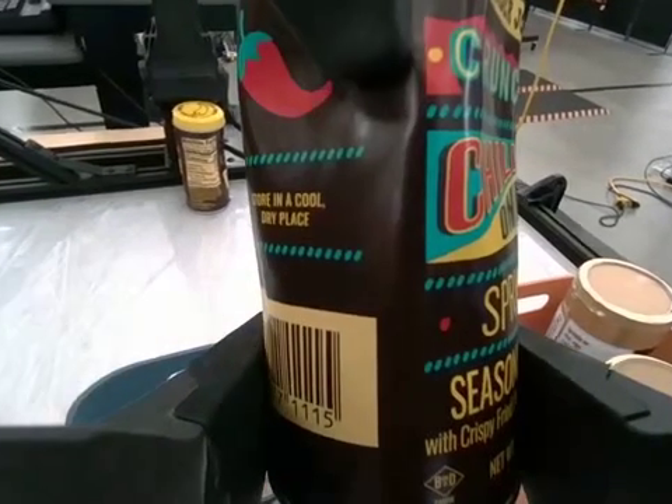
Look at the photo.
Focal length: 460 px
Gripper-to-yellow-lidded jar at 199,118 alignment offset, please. 0.151 m left / 0.024 m up
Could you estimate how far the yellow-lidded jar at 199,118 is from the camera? 0.455 m
